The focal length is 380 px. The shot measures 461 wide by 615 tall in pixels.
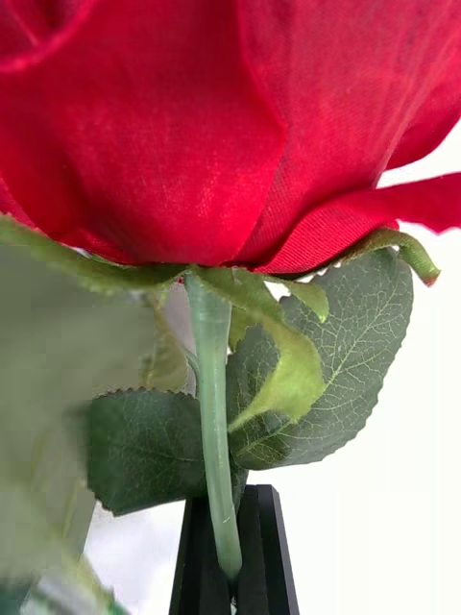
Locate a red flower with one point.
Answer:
(192, 116)

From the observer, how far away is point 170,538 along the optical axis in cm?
19.2

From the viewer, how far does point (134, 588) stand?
20.4 centimetres

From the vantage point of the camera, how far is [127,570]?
203mm

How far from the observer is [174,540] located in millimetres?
192
